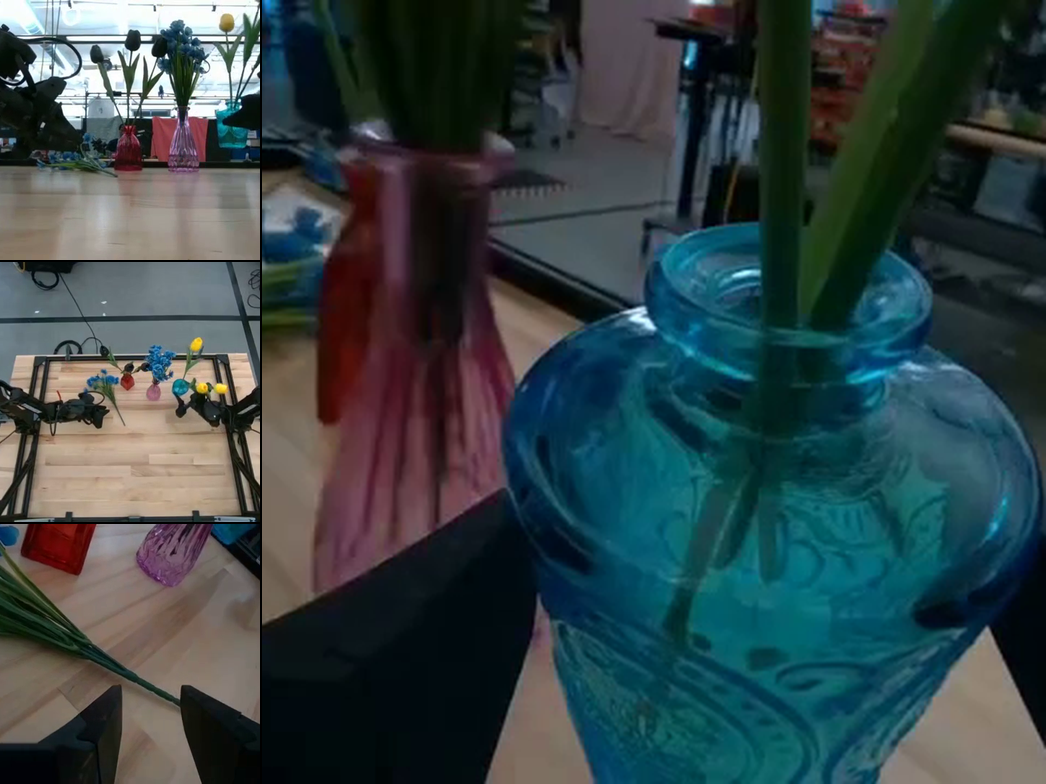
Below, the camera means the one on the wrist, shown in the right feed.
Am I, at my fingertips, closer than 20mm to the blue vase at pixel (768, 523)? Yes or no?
no

